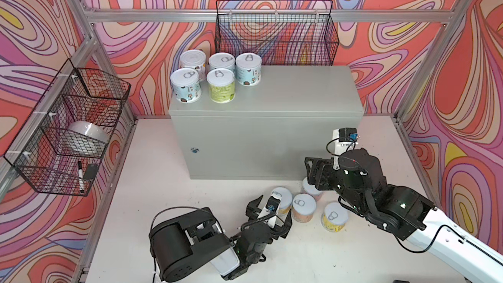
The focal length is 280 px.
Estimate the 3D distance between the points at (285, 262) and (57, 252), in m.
0.661
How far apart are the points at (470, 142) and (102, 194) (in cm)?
125.5
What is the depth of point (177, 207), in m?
0.518
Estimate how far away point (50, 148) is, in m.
0.733
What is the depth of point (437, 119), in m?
1.033
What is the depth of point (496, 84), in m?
0.778
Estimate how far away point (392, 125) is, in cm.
122.7
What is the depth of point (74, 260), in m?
0.877
